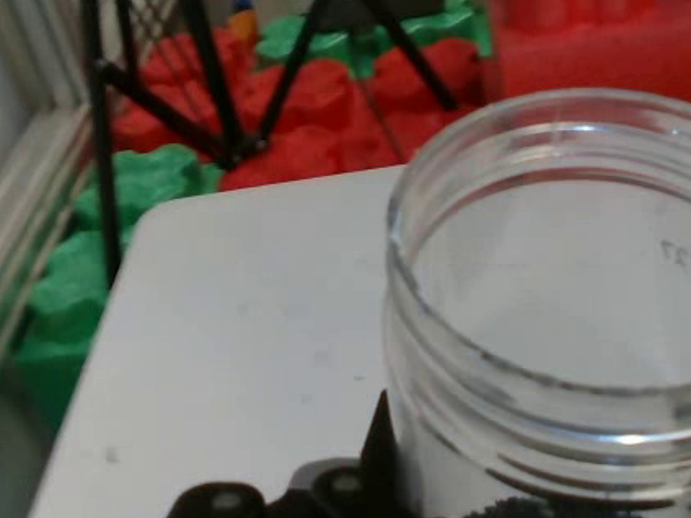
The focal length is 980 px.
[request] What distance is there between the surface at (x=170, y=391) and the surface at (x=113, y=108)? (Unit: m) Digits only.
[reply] 0.558
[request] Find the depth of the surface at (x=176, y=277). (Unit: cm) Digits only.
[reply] 74.4
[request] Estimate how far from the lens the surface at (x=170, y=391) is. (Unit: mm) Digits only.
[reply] 639
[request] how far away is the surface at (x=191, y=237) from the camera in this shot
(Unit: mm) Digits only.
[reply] 787
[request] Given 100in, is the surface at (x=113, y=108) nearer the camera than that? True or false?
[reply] true
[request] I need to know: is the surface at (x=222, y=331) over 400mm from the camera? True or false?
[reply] true
